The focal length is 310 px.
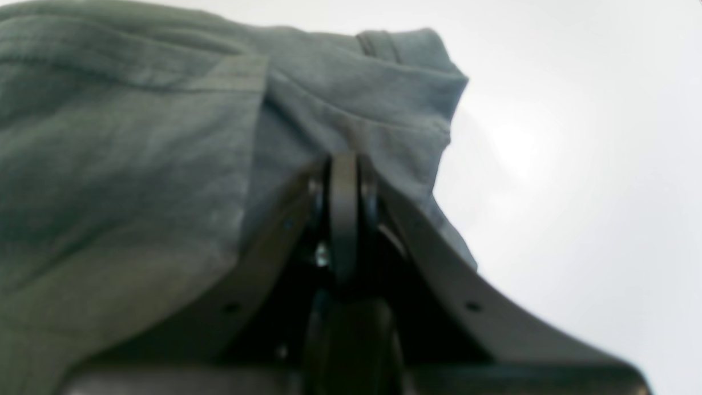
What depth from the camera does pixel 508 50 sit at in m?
0.184

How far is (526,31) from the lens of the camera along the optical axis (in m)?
0.186

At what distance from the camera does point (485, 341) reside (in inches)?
1.94

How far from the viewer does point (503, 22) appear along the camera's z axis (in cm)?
18.6

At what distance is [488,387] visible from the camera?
0.035 m

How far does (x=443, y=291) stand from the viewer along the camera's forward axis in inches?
2.41
